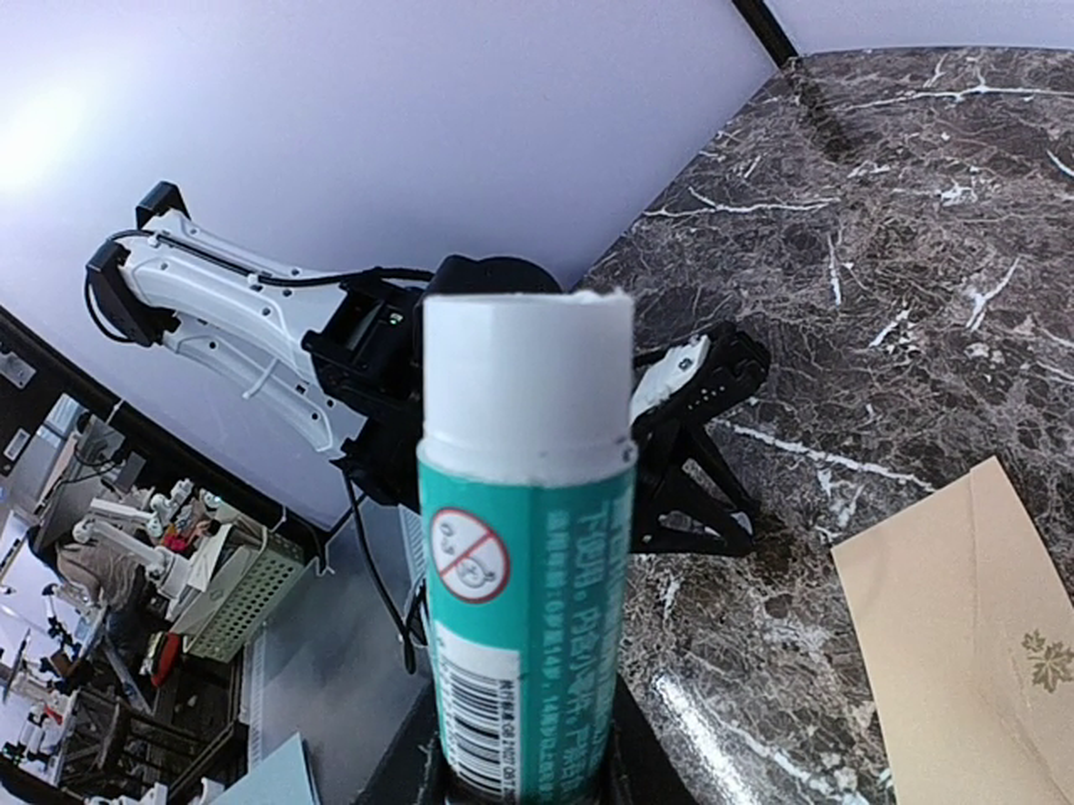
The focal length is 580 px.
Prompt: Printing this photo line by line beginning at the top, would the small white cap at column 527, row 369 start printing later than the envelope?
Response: no

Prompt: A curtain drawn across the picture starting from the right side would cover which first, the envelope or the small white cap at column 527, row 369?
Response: the envelope

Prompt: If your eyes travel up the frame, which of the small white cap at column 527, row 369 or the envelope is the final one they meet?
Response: the small white cap

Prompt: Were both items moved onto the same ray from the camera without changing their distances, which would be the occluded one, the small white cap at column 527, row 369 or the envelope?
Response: the envelope

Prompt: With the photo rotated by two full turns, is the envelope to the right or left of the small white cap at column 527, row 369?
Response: right

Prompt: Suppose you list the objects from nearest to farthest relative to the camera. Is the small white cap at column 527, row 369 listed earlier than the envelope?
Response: yes

